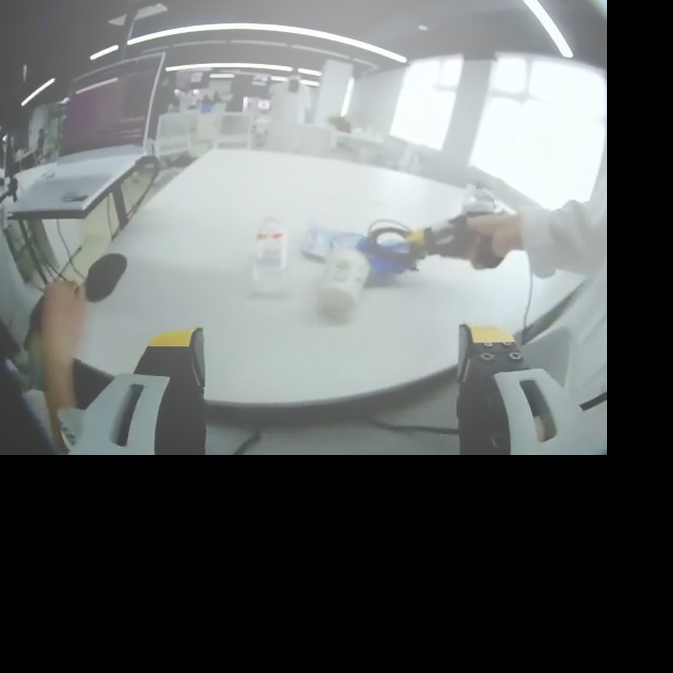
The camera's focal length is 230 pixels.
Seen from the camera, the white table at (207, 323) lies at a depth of 26.0 centimetres.
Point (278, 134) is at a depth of 146.2 centimetres.
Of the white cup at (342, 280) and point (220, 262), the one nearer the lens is the white cup at (342, 280).
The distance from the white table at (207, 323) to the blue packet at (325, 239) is 28.0 centimetres.
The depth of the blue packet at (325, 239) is 45.8 centimetres.
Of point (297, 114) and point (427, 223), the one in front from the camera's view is point (427, 223).
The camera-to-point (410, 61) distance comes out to 333.9 centimetres.
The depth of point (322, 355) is 24.5 centimetres.
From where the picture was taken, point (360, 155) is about 326.1 centimetres away.
